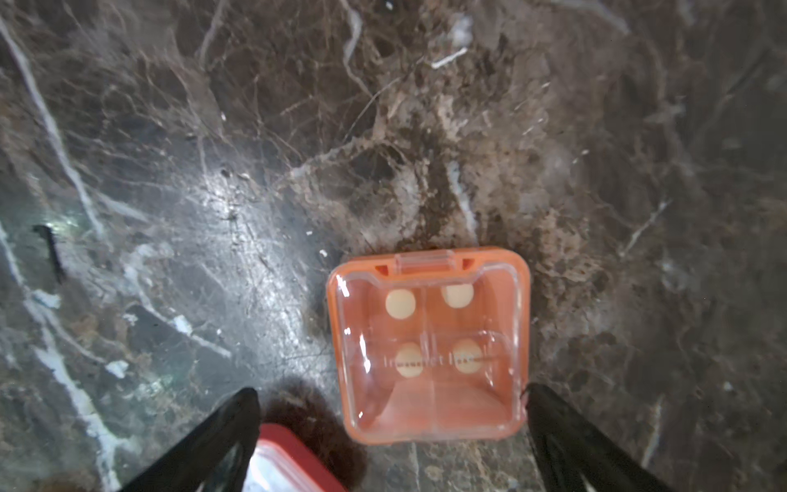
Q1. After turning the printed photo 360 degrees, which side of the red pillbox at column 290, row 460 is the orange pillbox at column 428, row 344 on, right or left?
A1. Right

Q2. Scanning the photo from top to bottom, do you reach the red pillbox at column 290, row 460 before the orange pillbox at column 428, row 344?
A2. No

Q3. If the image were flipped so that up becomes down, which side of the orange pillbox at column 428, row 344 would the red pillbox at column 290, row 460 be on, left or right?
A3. Left

